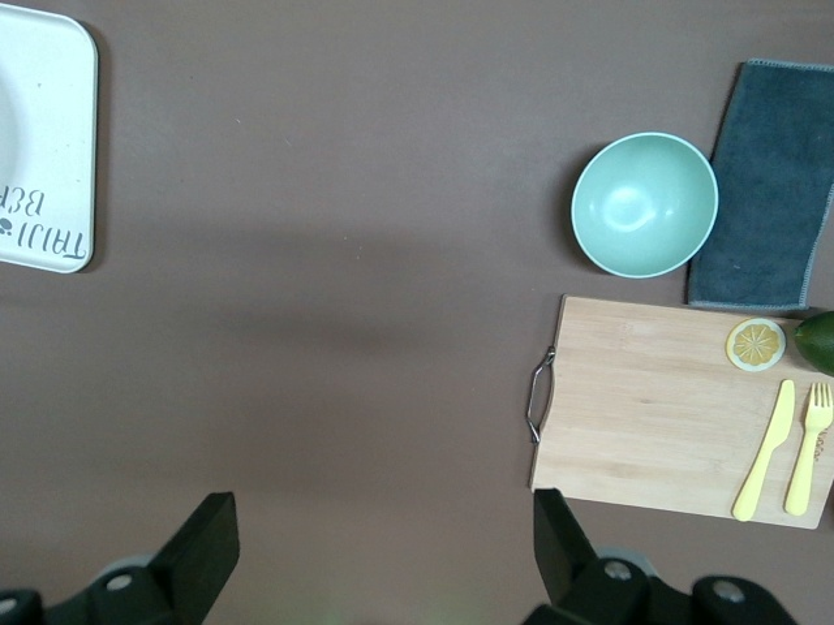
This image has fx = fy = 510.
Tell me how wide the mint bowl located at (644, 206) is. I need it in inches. 5 inches
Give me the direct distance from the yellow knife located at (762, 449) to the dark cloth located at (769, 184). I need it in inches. 11 inches
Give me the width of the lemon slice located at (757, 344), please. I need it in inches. 2 inches
